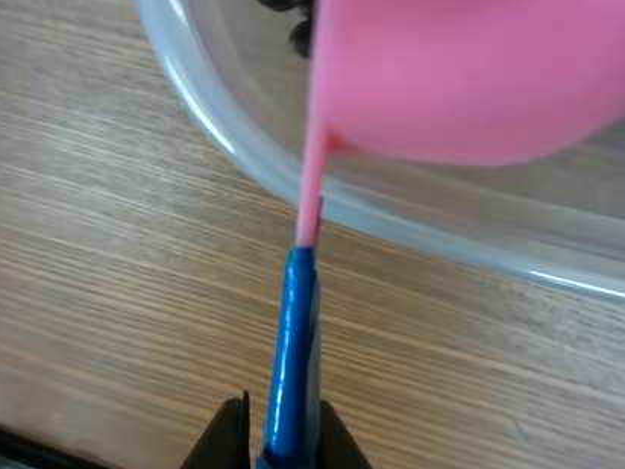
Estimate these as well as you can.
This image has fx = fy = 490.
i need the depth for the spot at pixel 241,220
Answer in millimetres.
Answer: The camera is 187 millimetres from the spot at pixel 241,220.
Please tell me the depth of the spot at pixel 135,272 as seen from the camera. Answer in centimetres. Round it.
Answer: Around 22 centimetres.
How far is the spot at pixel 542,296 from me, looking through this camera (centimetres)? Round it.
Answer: Somewhere near 17 centimetres.
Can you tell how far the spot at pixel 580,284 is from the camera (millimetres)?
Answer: Roughly 166 millimetres.
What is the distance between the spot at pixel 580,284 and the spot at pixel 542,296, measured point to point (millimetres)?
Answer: They're about 13 millimetres apart.
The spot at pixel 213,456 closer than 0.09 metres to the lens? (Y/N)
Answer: Y.
